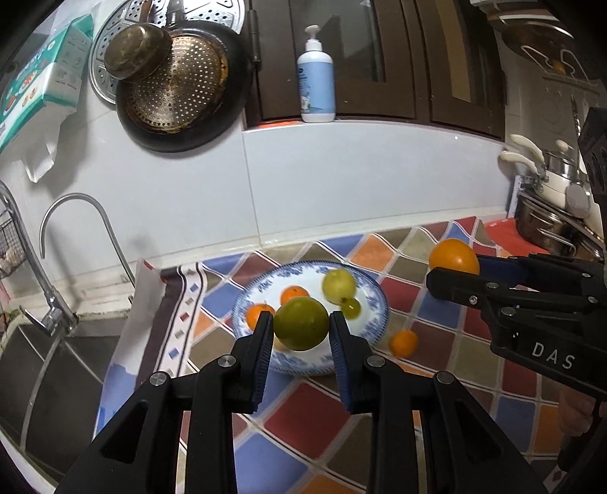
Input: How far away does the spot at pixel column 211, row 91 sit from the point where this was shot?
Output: 24.0 cm.
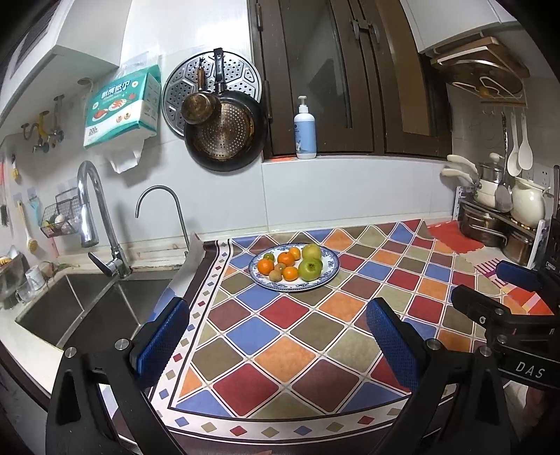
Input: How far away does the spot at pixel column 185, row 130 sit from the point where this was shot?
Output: 48.9 cm.
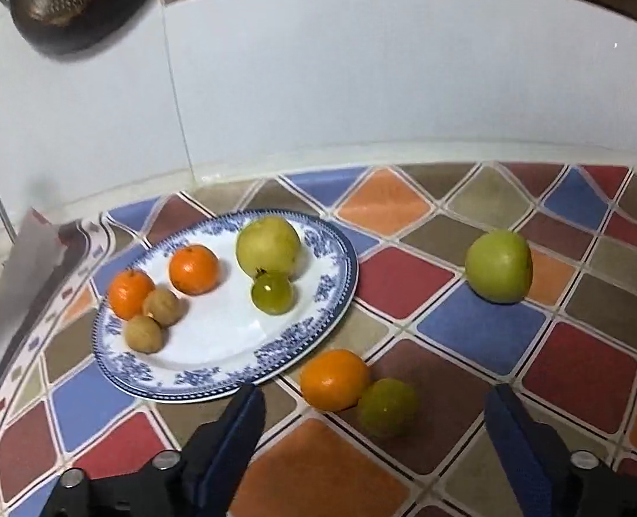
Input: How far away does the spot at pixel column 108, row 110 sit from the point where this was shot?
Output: 33.0 cm.
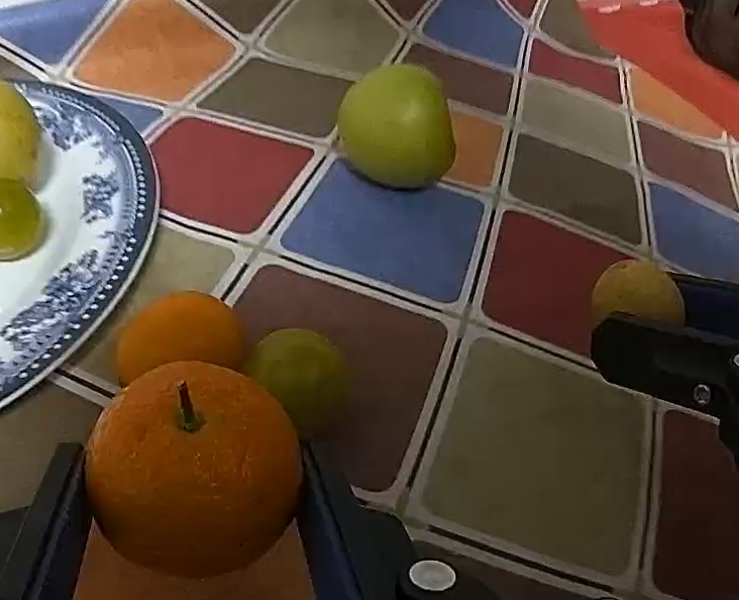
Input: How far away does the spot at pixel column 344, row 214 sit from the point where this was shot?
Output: 23.8 cm.
